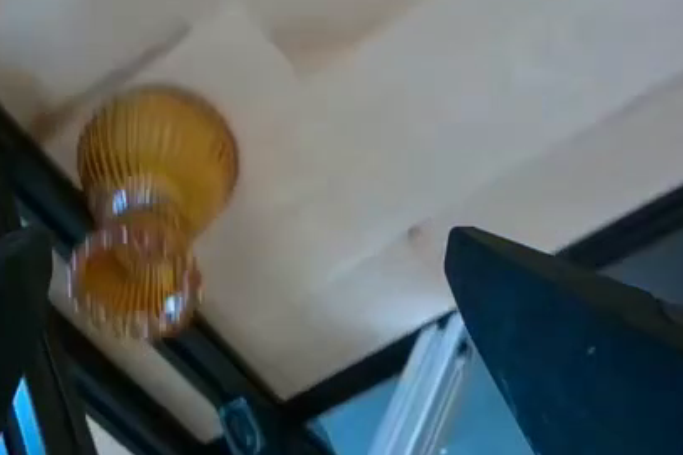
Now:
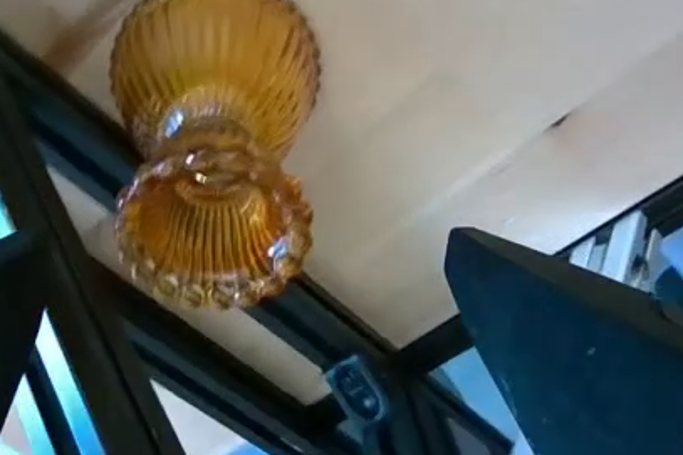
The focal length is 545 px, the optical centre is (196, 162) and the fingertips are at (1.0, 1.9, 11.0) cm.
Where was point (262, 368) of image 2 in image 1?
[169, 405]
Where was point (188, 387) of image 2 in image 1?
[110, 418]
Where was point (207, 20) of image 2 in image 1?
[155, 123]
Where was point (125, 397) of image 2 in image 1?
[60, 408]
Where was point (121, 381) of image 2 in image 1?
[59, 397]
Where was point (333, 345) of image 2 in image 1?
[228, 390]
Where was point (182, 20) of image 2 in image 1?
[137, 120]
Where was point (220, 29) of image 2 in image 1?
[164, 131]
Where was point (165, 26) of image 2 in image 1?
[124, 122]
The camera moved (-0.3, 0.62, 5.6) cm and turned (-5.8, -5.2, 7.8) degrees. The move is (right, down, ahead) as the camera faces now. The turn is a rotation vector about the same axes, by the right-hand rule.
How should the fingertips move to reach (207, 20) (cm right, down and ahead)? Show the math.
Match in image 1: (155, 123)
Lens distortion: small
Without the rotation = (155, 123) rotated by (5.8, 5.2, -7.8) degrees = (196, 70)
Parallax in y = 70 − 20 = 50 px
Pixels from centre = 70 − 162 = -92 px
Depth = (focal length × move down − pixels from centre × move ahead) ÷ parallax = (545 × 0.62 − (-92) × 5.6) ÷ 50 = (337.9 − (-515.2)) ÷ 50 = 853.1 ÷ 50 = 17.1 cm
Right of the camera = (x − centre x) × depth ÷ focal length = (207 − 196) × 17.1 ÷ 545 = 0.3 cm
Down from the camera = (y − centre y) × depth ÷ focal length = (20 − 162) × 17.1 ÷ 545 = -4.5 cm
From the fingertips = (right, down, depth) − fingertips = (0.3, -4.5, 17.1) − (1.0, 1.9, 11.0) = (-0.7, -6.4, 6.1) cm
Is that point where the fingertips would close? no
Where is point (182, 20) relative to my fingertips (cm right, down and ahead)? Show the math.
Match in image 1: (137, 120)
Lens distortion: small
Without the rotation = (137, 120) rotated by (5.8, 5.2, -7.8) degrees = (177, 70)
Parallax in y = 70 − 20 = 50 px
Pixels from centre = 70 − 162 = -92 px
Depth = (focal length × move down − pixels from centre × move ahead) ÷ parallax = (545 × 0.62 − (-92) × 5.6) ÷ 50 = (337.9 − (-515.2)) ÷ 50 = 853.1 ÷ 50 = 17.1 cm
Right of the camera = (x − centre x) × depth ÷ focal length = (182 − 196) × 17.1 ÷ 545 = -0.4 cm
Down from the camera = (y − centre y) × depth ÷ focal length = (20 − 162) × 17.1 ÷ 545 = -4.5 cm
From the fingertips = (right, down, depth) − fingertips = (-0.4, -4.5, 17.1) − (1.0, 1.9, 11.0) = (-1.4, -6.4, 6.1) cm
Is that point where the fingertips would close? no
